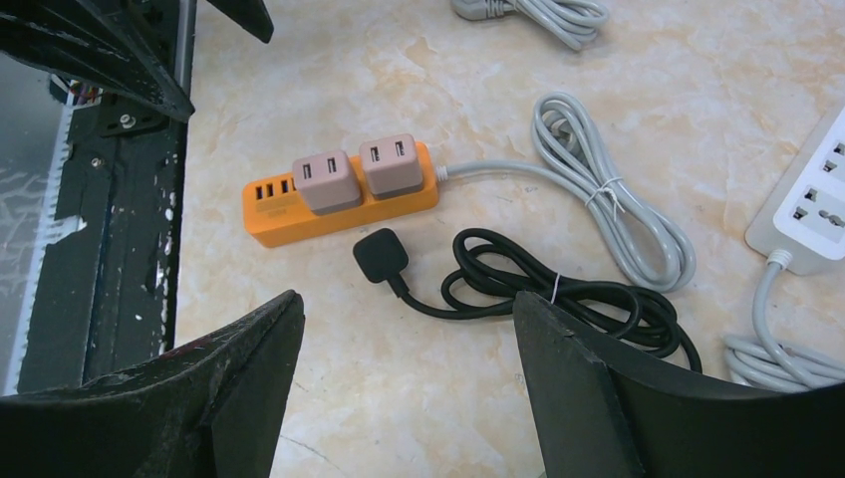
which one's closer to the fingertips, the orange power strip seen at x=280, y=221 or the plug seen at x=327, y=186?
The plug.
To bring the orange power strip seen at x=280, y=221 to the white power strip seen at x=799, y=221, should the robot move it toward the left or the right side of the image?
Right.
